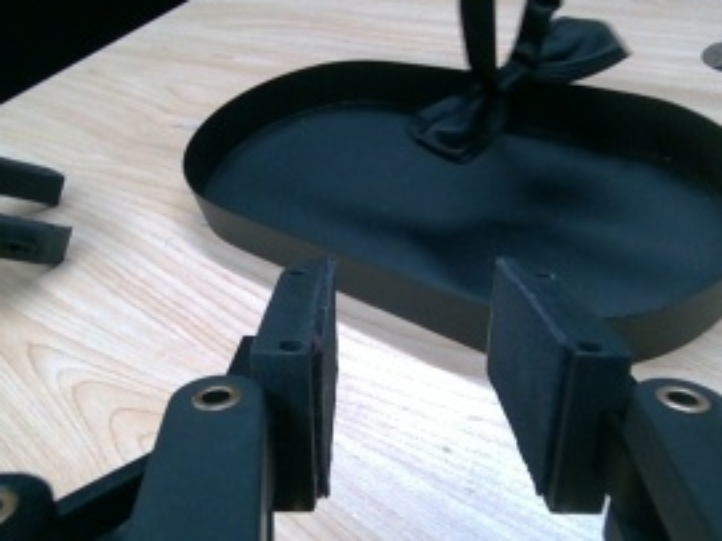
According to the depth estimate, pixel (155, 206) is 35.4cm from the camera.
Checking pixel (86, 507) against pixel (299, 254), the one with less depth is pixel (86, 507).
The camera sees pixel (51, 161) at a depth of 42.7cm.
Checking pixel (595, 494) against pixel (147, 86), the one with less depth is pixel (595, 494).
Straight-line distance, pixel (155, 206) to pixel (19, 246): 7.8cm.
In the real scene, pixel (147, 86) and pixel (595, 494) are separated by 50.0cm, point to point.
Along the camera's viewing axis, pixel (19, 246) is 30.7cm out.
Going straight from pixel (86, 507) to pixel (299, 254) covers 20.8cm.
